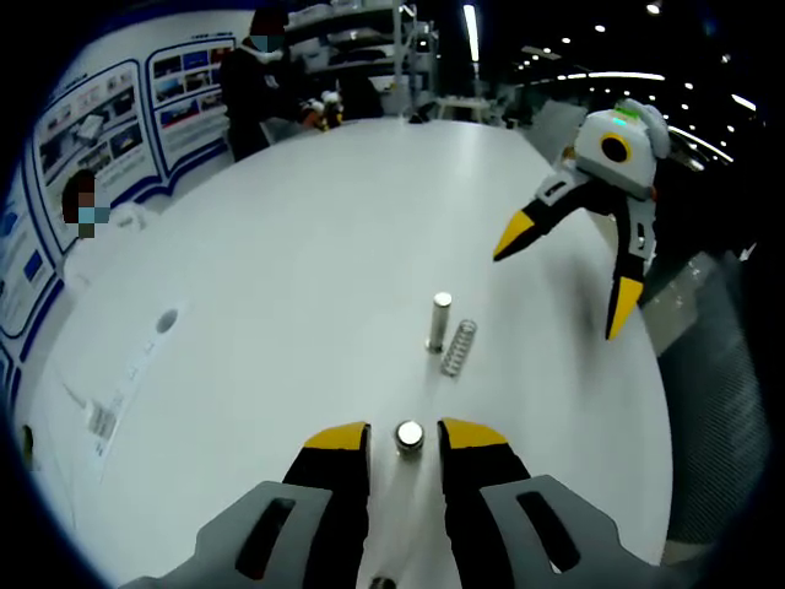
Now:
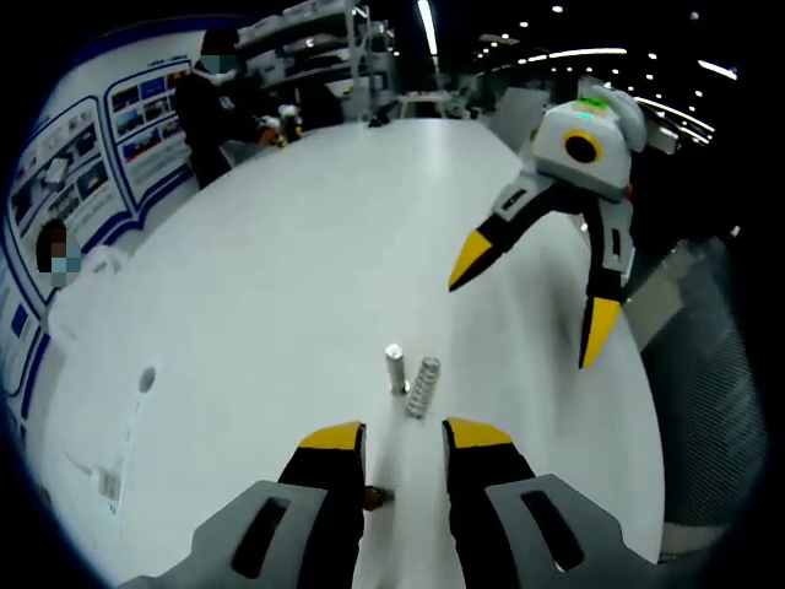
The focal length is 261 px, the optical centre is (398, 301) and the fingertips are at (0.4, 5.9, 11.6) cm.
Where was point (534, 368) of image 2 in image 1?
[560, 348]
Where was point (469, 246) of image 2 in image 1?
[514, 222]
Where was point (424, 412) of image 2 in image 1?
[457, 372]
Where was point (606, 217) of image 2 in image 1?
[633, 213]
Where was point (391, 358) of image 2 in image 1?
[439, 305]
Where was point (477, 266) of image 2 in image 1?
[521, 241]
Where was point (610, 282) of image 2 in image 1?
[634, 267]
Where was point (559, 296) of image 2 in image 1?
[584, 292]
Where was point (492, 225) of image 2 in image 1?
[535, 207]
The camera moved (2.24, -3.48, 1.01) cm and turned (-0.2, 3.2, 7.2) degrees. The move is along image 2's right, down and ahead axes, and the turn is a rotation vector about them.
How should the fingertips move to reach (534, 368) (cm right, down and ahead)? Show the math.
Match in image 1: (560, 348)
Lens distortion: too large to triangulate
Estimated depth ≈ 20.9 cm
Right of the camera ≈ 12.4 cm
Down from the camera ≈ 6.2 cm
Offset = (right, down, depth) - fingertips = (12.4, 6.2, 20.9) - (0.4, 5.9, 11.6) = (12.0, 0.3, 9.3) cm
Between the fingers? no
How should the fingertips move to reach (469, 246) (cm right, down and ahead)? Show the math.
Match in image 1: (514, 222)
Lens distortion: too large to triangulate
Estimated depth ≈ 19.0 cm
Right of the camera ≈ 5.4 cm
Down from the camera ≈ -4.2 cm
Offset = (right, down, depth) - fingertips = (5.4, -4.2, 19.0) - (0.4, 5.9, 11.6) = (5.0, -10.1, 7.4) cm
Between the fingers? no
